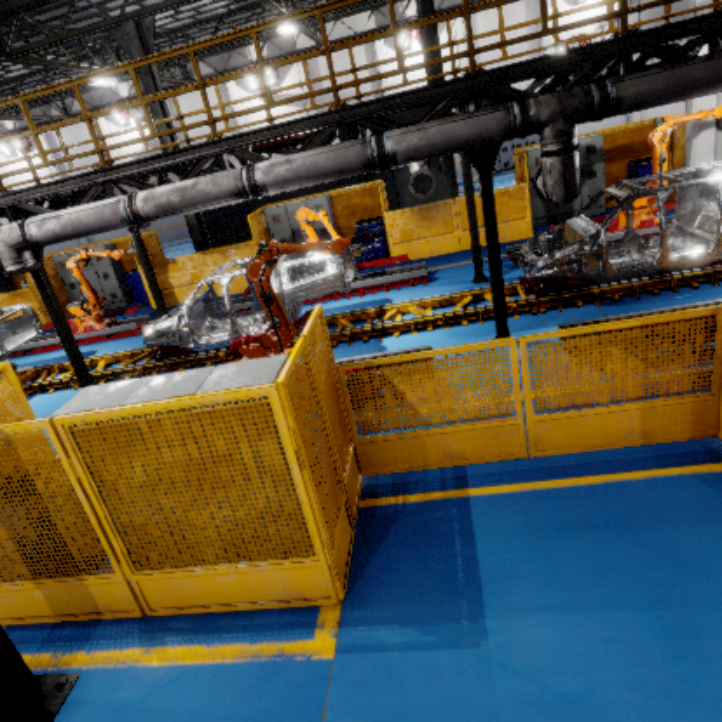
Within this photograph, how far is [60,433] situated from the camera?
14.9 ft

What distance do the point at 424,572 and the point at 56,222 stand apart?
799 centimetres

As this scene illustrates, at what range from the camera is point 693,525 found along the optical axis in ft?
16.8

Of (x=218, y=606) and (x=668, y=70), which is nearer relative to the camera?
(x=218, y=606)

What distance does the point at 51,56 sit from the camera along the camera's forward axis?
22.4 meters

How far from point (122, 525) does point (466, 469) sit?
378cm

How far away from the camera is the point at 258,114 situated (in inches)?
1213

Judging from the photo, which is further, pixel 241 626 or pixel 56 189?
pixel 56 189

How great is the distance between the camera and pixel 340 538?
17.6 feet

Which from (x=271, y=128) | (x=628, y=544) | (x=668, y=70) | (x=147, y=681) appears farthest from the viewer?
(x=271, y=128)

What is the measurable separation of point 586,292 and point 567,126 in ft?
11.9

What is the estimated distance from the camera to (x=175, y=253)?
2978 centimetres

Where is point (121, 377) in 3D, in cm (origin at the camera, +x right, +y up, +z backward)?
(-545, -39, -1235)

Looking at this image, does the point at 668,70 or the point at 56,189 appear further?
the point at 56,189

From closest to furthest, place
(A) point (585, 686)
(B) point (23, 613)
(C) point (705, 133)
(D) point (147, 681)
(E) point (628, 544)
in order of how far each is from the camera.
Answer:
(A) point (585, 686), (D) point (147, 681), (E) point (628, 544), (B) point (23, 613), (C) point (705, 133)

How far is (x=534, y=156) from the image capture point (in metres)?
16.7

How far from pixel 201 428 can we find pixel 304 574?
5.48ft

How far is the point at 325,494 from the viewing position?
5073 mm

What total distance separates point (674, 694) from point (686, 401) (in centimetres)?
327

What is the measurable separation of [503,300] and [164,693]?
24.1ft

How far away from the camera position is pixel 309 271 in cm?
1247

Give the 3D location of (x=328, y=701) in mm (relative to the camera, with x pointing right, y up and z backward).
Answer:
(-256, -2599, -4156)

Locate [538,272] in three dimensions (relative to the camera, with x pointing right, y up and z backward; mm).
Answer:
(3207, 1595, -10457)
